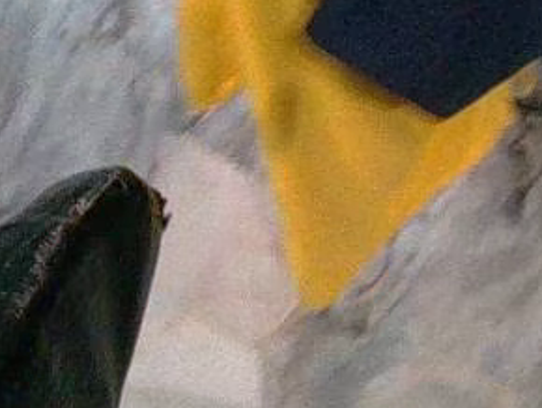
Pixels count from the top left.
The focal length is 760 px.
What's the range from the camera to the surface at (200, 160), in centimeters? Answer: ~97.9 cm
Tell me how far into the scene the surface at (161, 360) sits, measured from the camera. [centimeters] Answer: ~82.8 cm
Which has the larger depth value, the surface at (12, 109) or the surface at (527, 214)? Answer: The surface at (12, 109)
